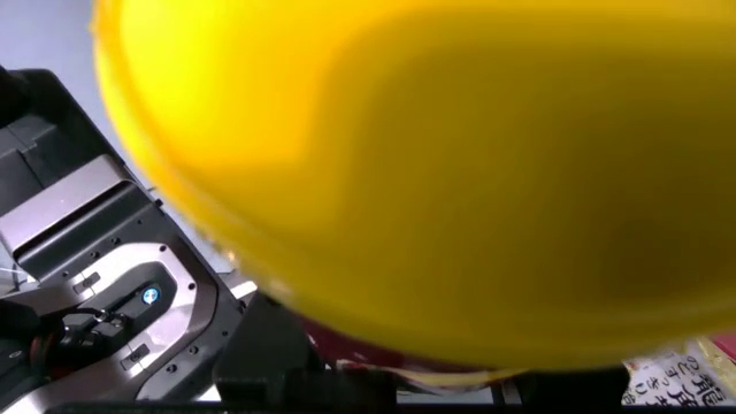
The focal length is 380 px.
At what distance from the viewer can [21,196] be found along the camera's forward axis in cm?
50.6

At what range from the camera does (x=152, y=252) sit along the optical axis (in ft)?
1.902

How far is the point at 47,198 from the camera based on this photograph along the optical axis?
50.9 centimetres

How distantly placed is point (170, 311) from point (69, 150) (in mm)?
274

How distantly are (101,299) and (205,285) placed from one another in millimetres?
138

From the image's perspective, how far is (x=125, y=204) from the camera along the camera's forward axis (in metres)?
0.561

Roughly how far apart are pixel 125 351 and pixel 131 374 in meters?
0.033

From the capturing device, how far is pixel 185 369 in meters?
0.574

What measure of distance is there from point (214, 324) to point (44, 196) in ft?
0.967

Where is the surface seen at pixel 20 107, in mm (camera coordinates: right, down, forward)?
(-470, -140, 515)

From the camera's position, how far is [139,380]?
545mm

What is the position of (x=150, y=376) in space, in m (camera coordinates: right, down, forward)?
(-0.314, 0.242, 0.551)

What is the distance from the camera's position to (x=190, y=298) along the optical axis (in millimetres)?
595

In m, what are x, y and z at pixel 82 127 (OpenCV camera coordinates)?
(-0.414, -0.121, 0.551)

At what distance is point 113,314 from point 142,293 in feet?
0.144

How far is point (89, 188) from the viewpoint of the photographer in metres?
0.529

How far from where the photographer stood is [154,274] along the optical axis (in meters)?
0.580

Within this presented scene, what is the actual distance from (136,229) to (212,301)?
0.159 metres
